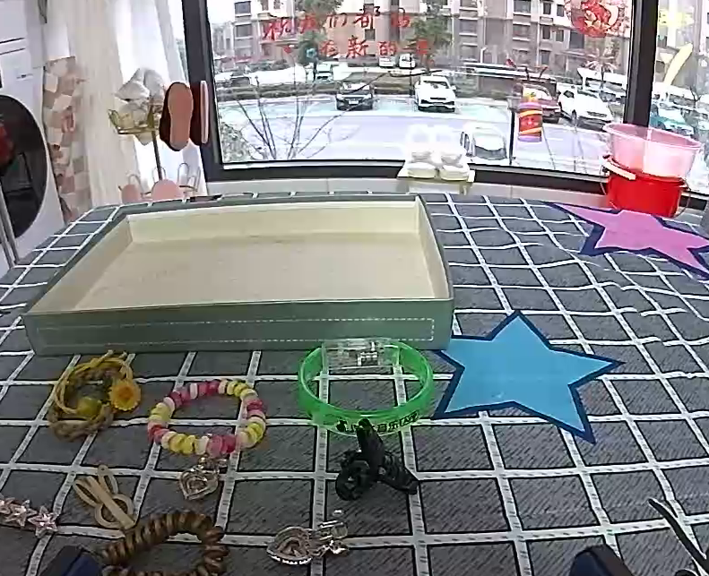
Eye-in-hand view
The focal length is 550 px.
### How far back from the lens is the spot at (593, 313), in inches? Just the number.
15.2

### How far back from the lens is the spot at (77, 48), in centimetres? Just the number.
181.3

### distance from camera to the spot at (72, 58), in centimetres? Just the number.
173.8

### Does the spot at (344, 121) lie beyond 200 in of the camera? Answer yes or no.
No

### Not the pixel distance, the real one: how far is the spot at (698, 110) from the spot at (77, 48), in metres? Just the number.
2.472

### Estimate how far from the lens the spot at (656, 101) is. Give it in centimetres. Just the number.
193.7

